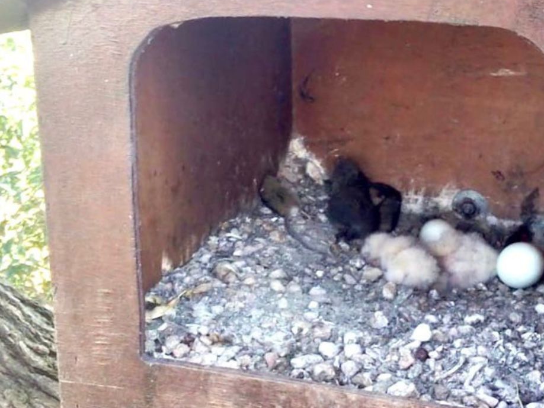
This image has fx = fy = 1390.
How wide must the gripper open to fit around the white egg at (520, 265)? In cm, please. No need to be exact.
3 cm
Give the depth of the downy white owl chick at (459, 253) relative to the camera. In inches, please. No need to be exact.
41 in
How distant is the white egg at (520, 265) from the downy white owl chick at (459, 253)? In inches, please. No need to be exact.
2 in
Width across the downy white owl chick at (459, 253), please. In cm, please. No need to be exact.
4 cm
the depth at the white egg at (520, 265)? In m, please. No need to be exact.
1.01 m
